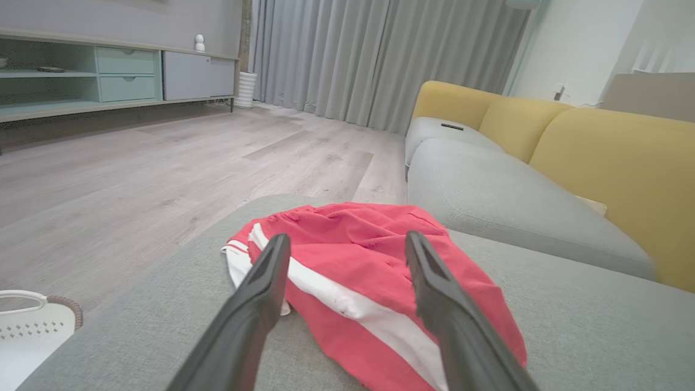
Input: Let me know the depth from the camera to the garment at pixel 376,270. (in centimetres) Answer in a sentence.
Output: I'd estimate 23 cm.
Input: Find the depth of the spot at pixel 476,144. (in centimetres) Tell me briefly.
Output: Looks like 163 cm.
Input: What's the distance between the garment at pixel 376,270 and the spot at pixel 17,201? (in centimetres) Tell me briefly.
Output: Around 136 cm.
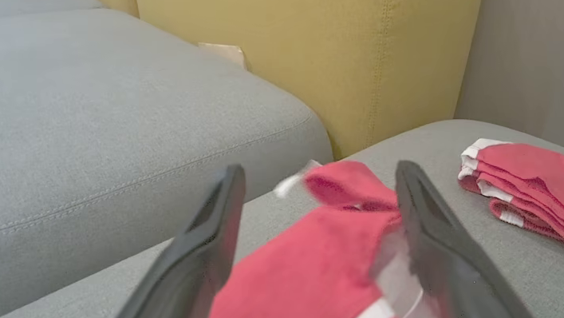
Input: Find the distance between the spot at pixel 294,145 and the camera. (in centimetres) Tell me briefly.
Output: Maybe 65 cm.
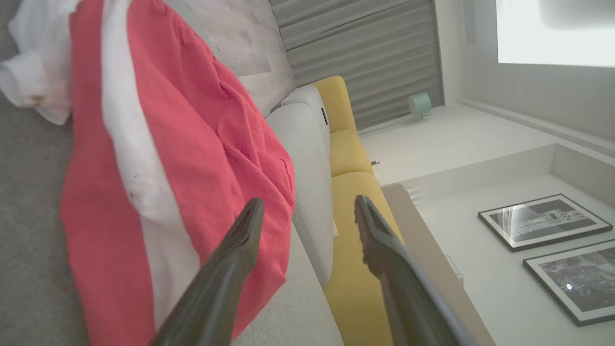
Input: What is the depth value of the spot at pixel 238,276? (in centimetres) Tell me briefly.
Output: Roughly 7 cm.
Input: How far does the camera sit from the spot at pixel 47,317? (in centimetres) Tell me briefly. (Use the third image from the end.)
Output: Depth: 47 cm.
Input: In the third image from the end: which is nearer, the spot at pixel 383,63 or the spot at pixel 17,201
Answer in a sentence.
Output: I'd say the spot at pixel 17,201.
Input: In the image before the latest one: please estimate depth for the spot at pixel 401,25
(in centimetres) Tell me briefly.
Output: Looks like 60 cm.
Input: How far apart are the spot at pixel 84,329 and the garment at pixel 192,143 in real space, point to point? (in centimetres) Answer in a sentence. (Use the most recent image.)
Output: That's roughly 12 cm.
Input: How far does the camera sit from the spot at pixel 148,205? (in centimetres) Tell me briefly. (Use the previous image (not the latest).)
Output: Depth: 52 cm.
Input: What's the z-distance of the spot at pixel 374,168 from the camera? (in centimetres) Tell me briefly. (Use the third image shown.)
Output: Looks like 244 cm.
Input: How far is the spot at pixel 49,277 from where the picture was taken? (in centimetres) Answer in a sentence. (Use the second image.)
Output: I'd estimate 47 cm.
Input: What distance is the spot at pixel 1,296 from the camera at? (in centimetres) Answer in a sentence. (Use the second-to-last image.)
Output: It's roughly 45 cm from the lens.
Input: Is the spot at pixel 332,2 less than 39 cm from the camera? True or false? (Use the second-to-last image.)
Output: False.
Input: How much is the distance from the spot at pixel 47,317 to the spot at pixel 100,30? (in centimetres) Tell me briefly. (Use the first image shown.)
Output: About 215 cm, straight-line.
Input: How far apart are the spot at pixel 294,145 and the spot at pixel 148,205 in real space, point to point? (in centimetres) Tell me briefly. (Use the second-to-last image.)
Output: 25 cm or so.
